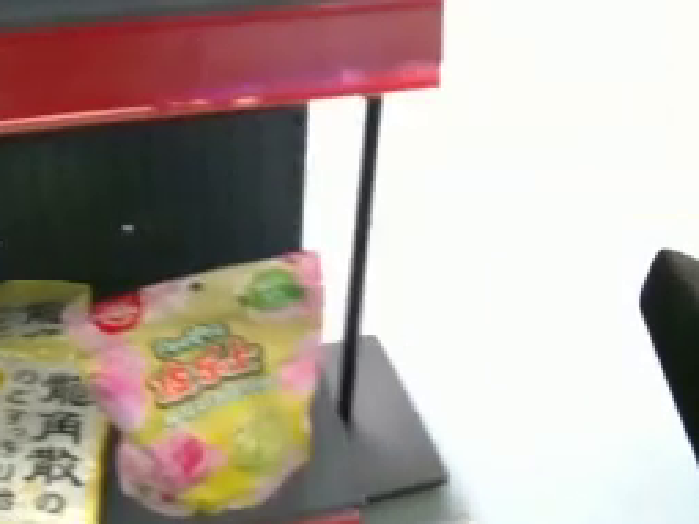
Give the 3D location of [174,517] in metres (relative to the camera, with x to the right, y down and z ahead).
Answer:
(-0.133, 0.197, 0.668)

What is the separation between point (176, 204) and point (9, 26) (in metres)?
0.483

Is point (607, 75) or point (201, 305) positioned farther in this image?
point (607, 75)

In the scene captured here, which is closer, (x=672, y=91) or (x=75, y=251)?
(x=75, y=251)

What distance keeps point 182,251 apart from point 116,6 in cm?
51.9

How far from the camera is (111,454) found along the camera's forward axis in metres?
0.701

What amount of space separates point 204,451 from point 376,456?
0.724 m

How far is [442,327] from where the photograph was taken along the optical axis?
1563 mm

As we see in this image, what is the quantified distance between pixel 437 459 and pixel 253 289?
2.696 ft

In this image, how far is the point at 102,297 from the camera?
876 mm

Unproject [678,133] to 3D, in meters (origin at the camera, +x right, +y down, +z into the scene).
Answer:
(0.694, -0.269, 2.056)

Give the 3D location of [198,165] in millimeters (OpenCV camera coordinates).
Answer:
(-138, -86, 818)

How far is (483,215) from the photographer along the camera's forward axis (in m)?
1.799

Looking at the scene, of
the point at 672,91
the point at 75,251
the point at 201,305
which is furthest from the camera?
the point at 672,91

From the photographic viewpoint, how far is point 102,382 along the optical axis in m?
0.583

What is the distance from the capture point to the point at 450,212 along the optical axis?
1.790m

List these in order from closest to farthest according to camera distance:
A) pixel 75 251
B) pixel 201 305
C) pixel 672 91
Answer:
pixel 201 305, pixel 75 251, pixel 672 91

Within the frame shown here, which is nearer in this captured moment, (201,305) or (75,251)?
(201,305)

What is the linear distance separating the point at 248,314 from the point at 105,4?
0.893ft

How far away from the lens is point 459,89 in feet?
6.870

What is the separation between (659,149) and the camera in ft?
6.589

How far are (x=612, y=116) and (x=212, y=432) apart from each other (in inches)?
64.86

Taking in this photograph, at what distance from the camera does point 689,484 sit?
1.372m
